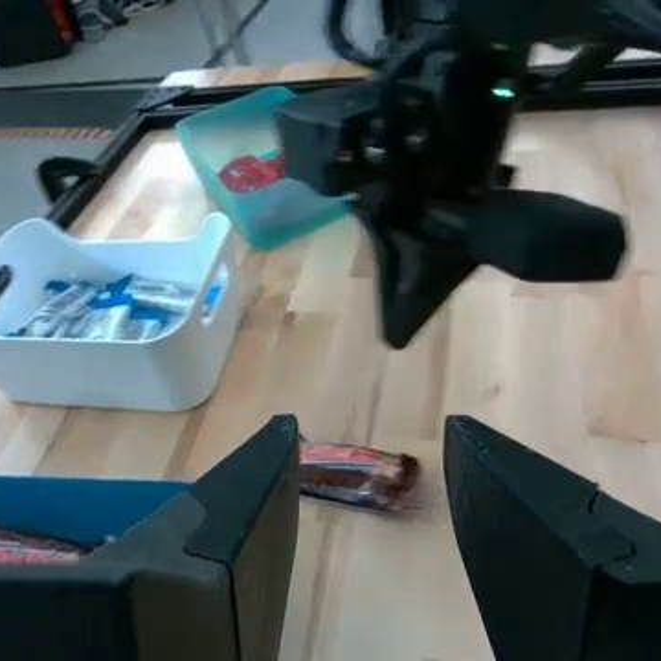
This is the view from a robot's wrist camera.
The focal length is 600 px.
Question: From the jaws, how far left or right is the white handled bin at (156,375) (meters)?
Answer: 0.117 left

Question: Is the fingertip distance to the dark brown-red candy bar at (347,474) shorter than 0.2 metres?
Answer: nope

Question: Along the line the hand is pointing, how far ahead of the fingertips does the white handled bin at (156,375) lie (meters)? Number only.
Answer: 0.261

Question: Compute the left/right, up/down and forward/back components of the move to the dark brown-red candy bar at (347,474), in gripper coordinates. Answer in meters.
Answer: 0.006 right, 0.145 down, 0.212 forward

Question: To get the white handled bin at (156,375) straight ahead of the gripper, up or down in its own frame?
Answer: down

